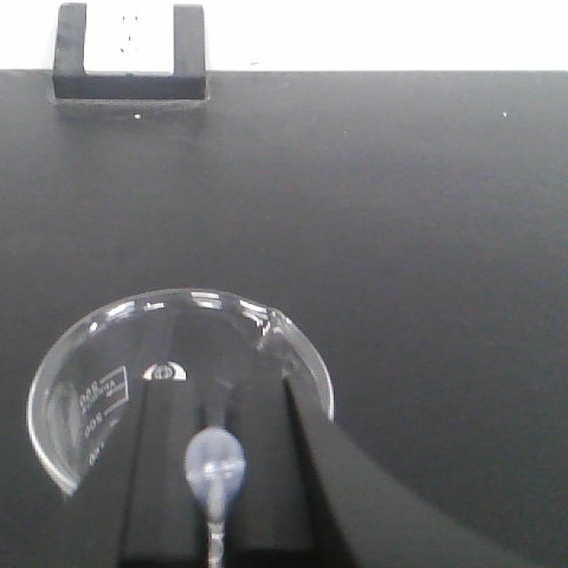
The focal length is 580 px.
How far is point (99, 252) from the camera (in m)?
0.36
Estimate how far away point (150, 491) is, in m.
0.08
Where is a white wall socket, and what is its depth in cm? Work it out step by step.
Position in the image: (129, 34)
Endpoints: (85, 37), (173, 37)
Apparent size = 173 − 85 = 88 px
Physical size ≈ 8.4 cm
Depth = focal length × physical size / apparent size = 580 × 8.4 / 88 = 55.4 cm
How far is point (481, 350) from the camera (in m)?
0.30
